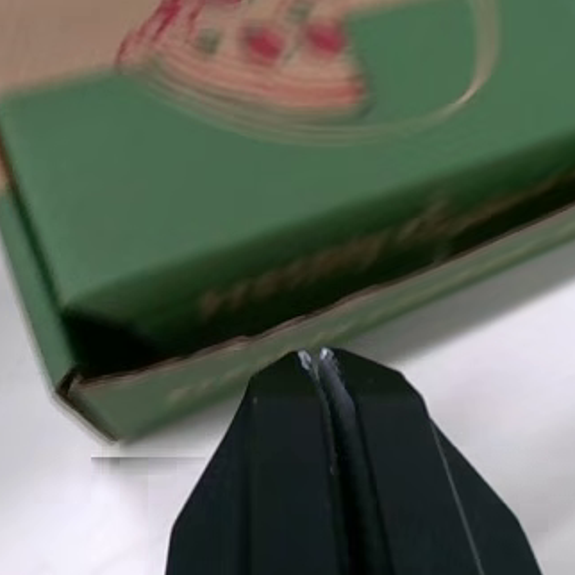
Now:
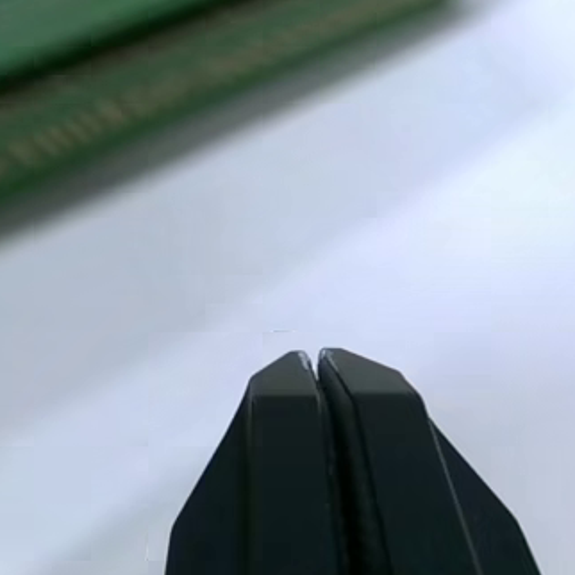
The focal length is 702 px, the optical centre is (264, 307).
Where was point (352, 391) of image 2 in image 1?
on the gripper
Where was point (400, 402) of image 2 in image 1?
on the gripper
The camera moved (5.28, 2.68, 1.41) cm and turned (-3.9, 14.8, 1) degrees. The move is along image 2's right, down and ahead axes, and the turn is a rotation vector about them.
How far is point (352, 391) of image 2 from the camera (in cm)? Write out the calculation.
In image 1: it moves with the camera, so can't triangulate
Estimated depth ≈ 7.7 cm
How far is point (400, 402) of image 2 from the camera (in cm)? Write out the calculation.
In image 1: it moves with the camera, so can't triangulate
Estimated depth ≈ 7.6 cm
